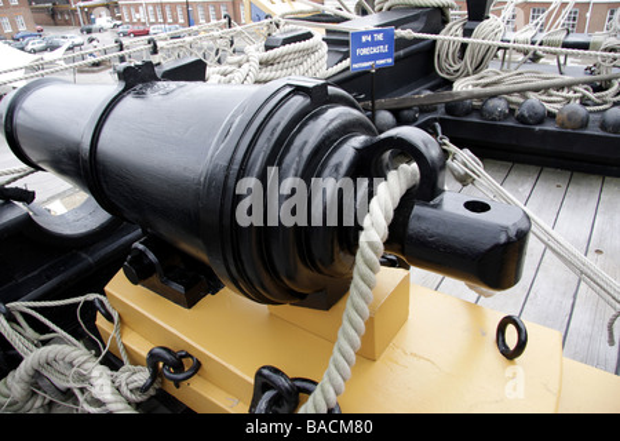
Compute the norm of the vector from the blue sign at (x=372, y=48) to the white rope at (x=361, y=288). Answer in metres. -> approx. 1.65m
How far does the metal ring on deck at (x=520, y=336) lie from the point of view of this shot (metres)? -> approx. 1.52m
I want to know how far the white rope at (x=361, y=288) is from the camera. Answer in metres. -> approx. 1.29m
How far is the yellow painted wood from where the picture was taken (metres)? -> approx. 1.55m
